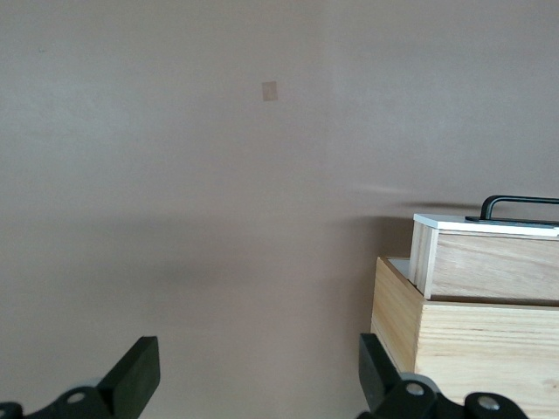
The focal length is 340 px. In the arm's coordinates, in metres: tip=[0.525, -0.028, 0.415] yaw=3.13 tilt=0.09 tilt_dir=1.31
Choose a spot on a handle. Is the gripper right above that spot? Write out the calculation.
Handle: at (490, 202)
Spot straight below the gripper: (281, 207)
Error right in the picture ≈ 0.269 m
Error up in the picture ≈ 0.024 m
Picture right, in the arm's axes = (cos(yaw), sin(yaw)) = (cos(3.13), sin(3.13)) = (-1.000, 0.012)
Picture up, in the arm's axes = (-sin(yaw), cos(yaw)) = (-0.012, -1.000)
Move = error right · picture right + error up · picture up = 0.269 · (-1.000, 0.012) + 0.024 · (-0.012, -1.000) = (-0.269, -0.021) m
Target = tip + move = (0.525, -0.028) + (-0.269, -0.021) = (0.256, -0.049) m
Distance to move = √((-0.269)² + (-0.021)²) = 0.270 m
Lined up (within 0.02 m)? 0.270 ≥ 0.02, so no
